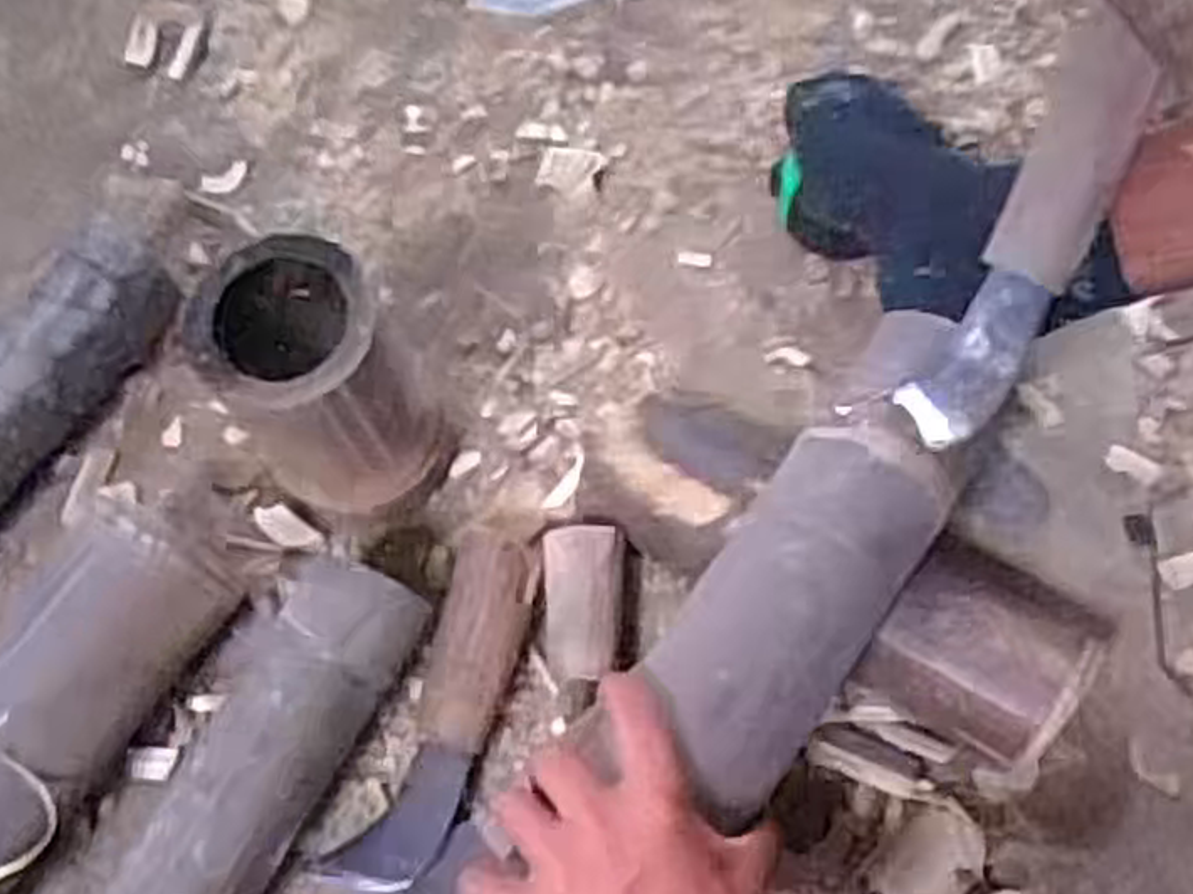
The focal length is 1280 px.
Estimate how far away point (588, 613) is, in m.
0.67
